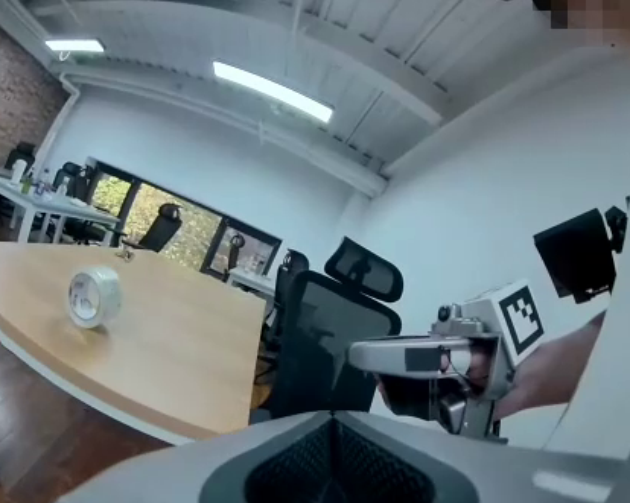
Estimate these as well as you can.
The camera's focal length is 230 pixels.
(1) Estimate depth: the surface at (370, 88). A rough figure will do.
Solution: Roughly 212 centimeters.
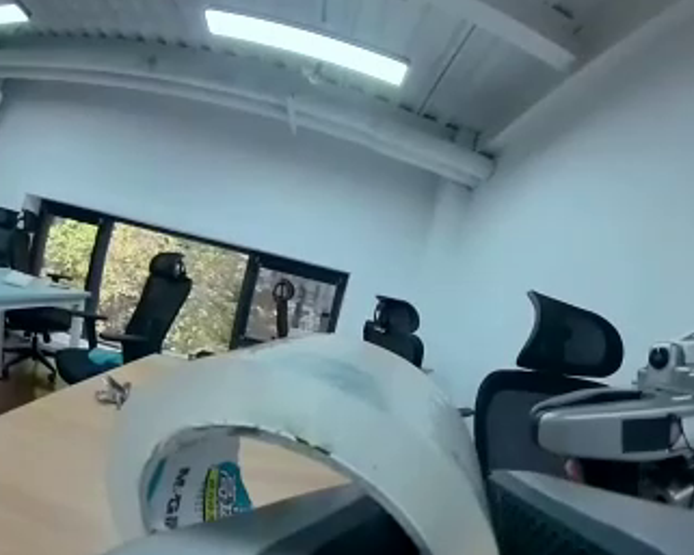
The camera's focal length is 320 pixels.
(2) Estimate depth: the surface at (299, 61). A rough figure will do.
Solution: Roughly 254 centimeters.
